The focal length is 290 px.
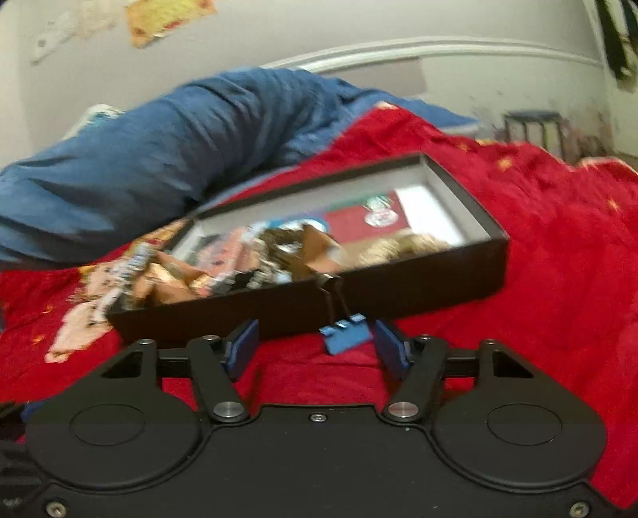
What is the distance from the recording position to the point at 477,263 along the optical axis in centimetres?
15.7

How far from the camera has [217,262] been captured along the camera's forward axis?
321 mm

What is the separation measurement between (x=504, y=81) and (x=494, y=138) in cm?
35.1

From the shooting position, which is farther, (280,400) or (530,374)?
(280,400)

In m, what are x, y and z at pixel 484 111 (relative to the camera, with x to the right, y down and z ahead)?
(0.861, -0.718, 1.238)

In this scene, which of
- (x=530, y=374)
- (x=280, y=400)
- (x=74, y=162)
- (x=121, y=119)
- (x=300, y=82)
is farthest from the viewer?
(x=300, y=82)

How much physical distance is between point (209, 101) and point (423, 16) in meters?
1.16

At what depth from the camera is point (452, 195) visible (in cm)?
25.4

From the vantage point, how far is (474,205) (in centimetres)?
20.0

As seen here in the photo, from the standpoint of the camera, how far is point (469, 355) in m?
0.08

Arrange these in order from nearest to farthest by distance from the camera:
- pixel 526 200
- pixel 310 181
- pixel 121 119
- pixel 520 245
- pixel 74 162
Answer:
pixel 520 245 < pixel 526 200 < pixel 310 181 < pixel 74 162 < pixel 121 119

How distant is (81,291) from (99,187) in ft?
0.73

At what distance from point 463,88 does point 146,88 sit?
144.3 centimetres

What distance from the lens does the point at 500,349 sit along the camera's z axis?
7.6cm

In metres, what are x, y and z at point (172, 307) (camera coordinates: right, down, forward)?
(-0.105, 0.041, 0.194)

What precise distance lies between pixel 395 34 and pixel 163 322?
139.8cm

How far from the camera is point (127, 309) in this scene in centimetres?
21.7

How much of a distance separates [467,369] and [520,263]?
5.36 inches

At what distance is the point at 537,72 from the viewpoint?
1192 millimetres

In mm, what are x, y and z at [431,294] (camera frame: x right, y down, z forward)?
(68, 26, 168)

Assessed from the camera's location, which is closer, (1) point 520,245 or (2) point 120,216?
(1) point 520,245

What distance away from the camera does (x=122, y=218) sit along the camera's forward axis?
51.7 centimetres

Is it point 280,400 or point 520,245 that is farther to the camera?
point 520,245
